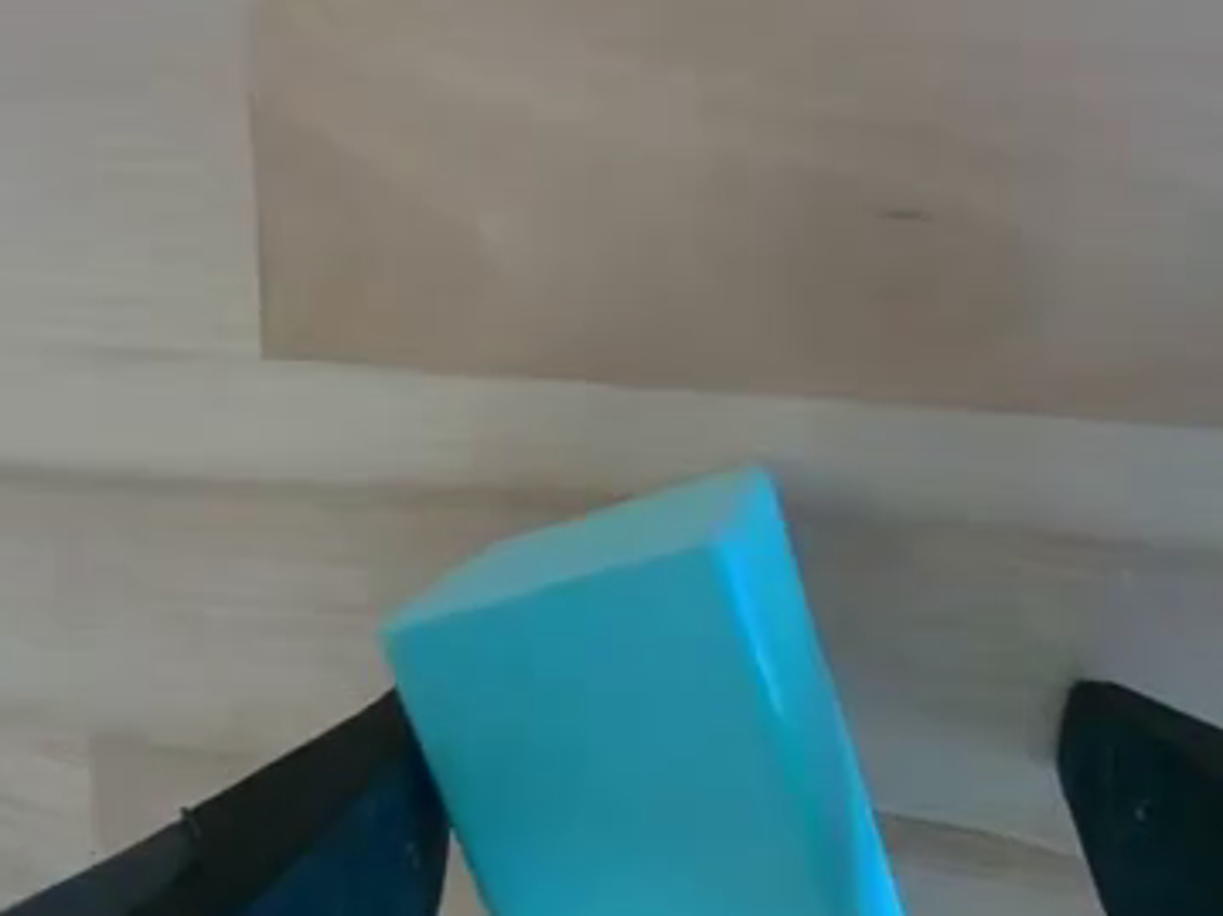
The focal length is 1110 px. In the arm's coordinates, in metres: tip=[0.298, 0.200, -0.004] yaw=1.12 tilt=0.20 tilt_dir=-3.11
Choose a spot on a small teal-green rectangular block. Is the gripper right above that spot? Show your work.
Small teal-green rectangular block: pixel (659, 832)
Going straight down, the gripper lands at: (752, 745)
Error right in the image ≈ -0.008 m
Error up in the image ≈ 0.001 m
Image right, in the arm's axes = (cos(yaw), sin(yaw)) = (cos(1.12), sin(1.12)) = (0.436, 0.900)
Image up, in the arm's axes = (-sin(yaw), cos(yaw)) = (-0.900, 0.436)
Move = error right · image right + error up · image up = -0.008 · (0.436, 0.900) + 0.001 · (-0.900, 0.436) = (-0.004, -0.007) m
Target = tip + move = (0.298, 0.200) + (-0.004, -0.007) = (0.294, 0.193) m
Distance to move = √((-0.004)² + (-0.007)²) = 0.008 m
Lined up (within 0.02 m)? 0.008 < 0.02, so yes
